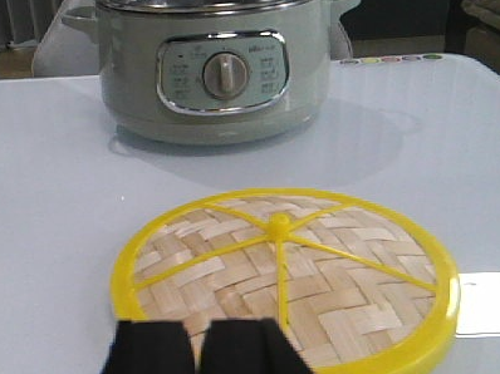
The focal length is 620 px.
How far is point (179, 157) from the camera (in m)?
0.61
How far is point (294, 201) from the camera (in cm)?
46.3
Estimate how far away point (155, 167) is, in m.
0.59
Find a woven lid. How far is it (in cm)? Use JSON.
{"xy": [361, 289], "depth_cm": 36.1}
